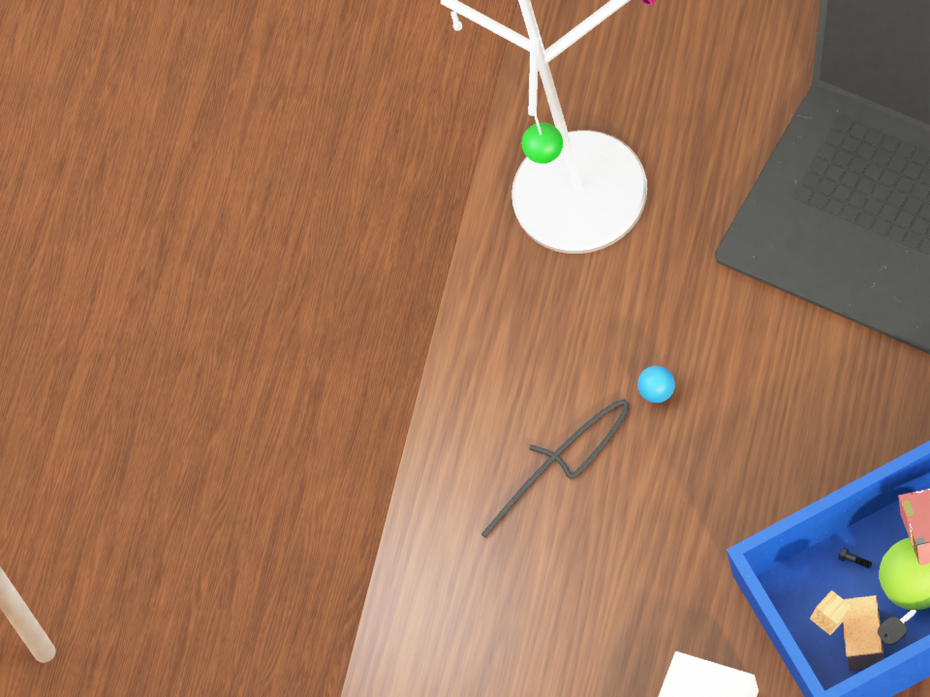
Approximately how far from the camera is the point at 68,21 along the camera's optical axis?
551.4 centimetres

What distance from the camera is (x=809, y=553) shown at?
14.222ft

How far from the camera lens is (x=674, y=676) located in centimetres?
425.1

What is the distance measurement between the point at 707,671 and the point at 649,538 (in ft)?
0.621

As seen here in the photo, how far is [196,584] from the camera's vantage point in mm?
5131

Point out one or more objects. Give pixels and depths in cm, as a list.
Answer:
- ball [542, 143]: 425.1 cm
- bolt [853, 559]: 431.4 cm

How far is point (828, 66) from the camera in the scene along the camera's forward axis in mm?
4532

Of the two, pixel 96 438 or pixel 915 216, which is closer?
pixel 915 216

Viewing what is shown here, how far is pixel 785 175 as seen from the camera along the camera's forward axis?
14.829ft

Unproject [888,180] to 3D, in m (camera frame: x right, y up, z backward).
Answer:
(0.461, 0.183, -4.496)

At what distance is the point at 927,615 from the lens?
428.4 cm

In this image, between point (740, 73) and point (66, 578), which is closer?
point (740, 73)

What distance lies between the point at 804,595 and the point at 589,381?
1.136 ft

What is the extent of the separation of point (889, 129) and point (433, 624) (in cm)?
74.5

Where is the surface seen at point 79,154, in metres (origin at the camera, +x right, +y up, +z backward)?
(-0.505, 0.255, -5.423)

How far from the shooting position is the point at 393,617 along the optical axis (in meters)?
4.382

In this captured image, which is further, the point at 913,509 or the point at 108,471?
the point at 108,471

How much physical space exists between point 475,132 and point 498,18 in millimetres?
169
